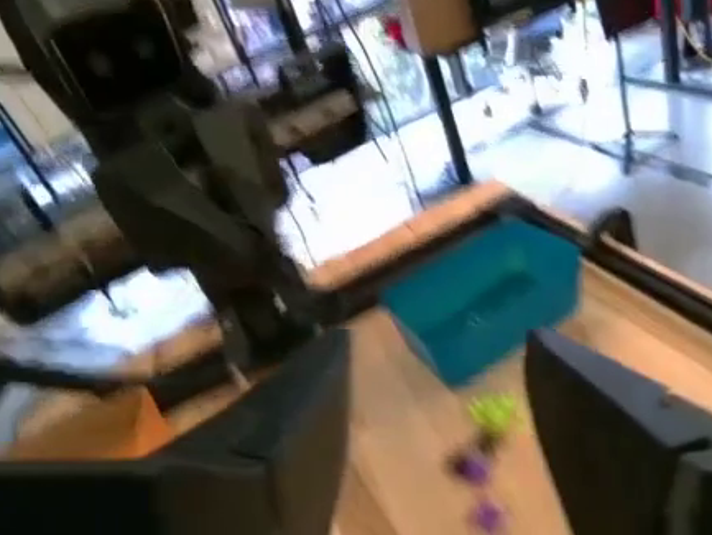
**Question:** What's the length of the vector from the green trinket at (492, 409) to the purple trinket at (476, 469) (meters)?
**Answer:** About 0.060 m.

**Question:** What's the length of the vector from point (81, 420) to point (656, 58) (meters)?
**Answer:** About 3.905 m.

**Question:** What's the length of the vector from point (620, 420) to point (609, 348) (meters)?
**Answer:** About 0.466 m.

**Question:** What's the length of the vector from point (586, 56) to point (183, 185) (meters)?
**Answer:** About 3.685 m.

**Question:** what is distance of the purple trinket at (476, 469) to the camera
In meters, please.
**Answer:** About 0.432 m.

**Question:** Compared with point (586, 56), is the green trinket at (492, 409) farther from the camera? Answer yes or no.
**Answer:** No.

